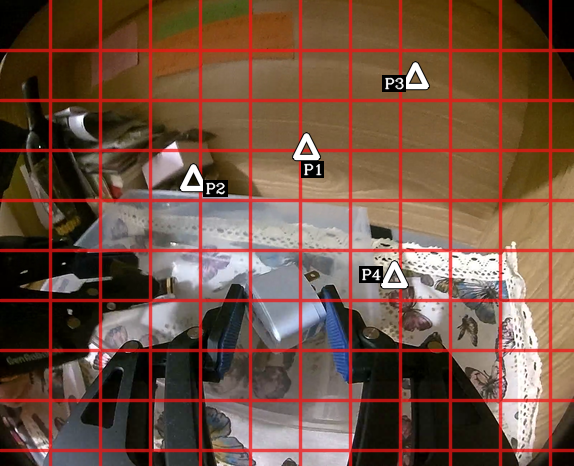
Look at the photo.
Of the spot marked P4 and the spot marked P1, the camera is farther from the spot marked P1.
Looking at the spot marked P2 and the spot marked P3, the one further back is the spot marked P2.
